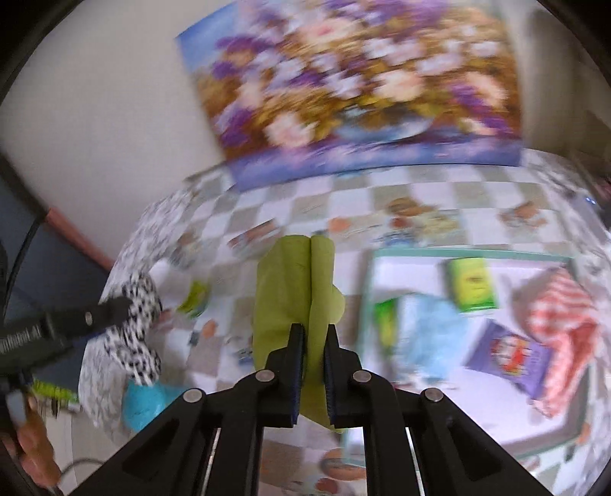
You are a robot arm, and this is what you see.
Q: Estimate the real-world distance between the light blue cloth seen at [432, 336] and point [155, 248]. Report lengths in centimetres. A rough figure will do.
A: 59
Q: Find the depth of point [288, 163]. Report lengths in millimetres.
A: 403
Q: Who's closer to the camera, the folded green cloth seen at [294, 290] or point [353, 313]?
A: folded green cloth seen at [294, 290]
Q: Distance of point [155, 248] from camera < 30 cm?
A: No.
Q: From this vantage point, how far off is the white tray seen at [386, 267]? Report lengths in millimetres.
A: 272
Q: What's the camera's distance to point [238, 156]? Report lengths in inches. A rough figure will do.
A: 16
